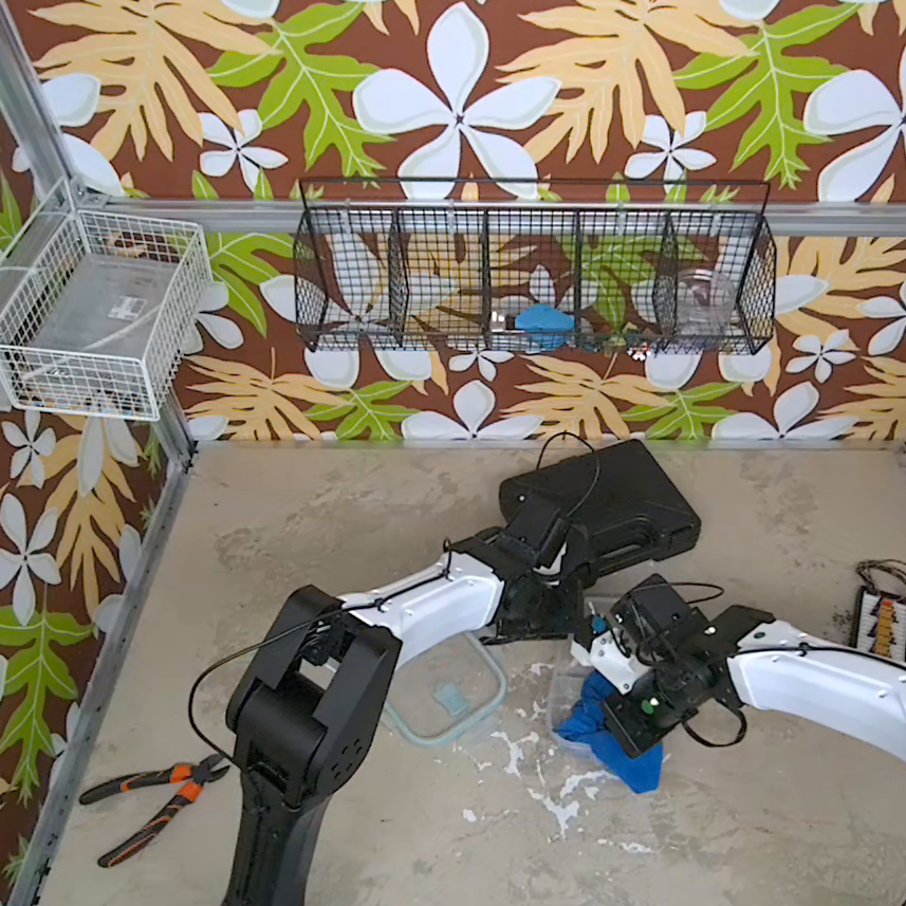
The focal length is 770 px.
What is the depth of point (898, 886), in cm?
82.4
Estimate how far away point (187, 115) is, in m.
0.873
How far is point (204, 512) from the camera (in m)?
1.160
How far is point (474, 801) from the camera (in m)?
0.882
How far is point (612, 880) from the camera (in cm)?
82.9
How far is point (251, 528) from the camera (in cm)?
113.0
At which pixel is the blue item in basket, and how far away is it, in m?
(546, 326), 0.956 m
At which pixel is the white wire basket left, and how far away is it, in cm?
(102, 312), 87.0 cm
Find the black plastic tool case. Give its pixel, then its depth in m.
(595, 511), 1.061 m
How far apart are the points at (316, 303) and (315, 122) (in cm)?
21.6
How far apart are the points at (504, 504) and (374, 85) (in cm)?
54.5
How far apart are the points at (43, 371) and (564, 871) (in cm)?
74.8
